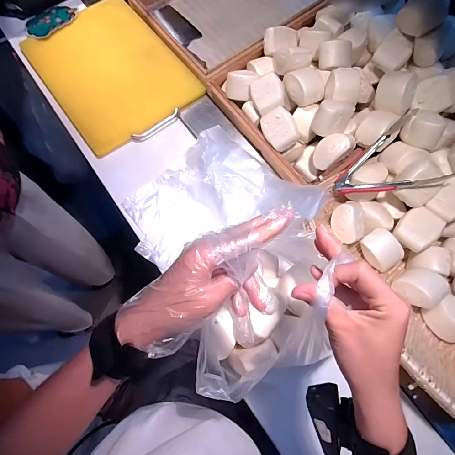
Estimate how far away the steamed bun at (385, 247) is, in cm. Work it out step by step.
Edges: (367, 234), (394, 266)
Actual span ≈ 8.7 cm
Span in the image = √((394 − 367)² + (266 − 234)²) = 42 px
Focal length ≈ 310 px
Distance = focal length × actual span / span in the image = 310 × 8.7 / 42 = 64.2 cm
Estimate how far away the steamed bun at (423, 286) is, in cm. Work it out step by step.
Edges: (404, 271), (440, 302)
Actual span ≈ 9.2 cm
Span in the image = √((440 − 404)² + (302 − 271)²) = 48 px
Distance = focal length × actual span / span in the image = 310 × 9.2 / 48 = 59.4 cm
